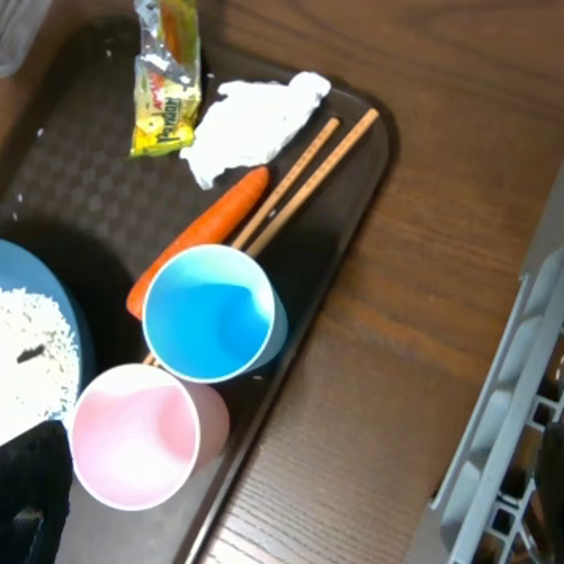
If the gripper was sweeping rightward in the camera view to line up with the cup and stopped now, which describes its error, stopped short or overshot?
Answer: overshot
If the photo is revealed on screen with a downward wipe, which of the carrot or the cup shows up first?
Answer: the carrot
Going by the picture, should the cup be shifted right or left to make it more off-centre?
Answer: left
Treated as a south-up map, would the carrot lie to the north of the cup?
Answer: no
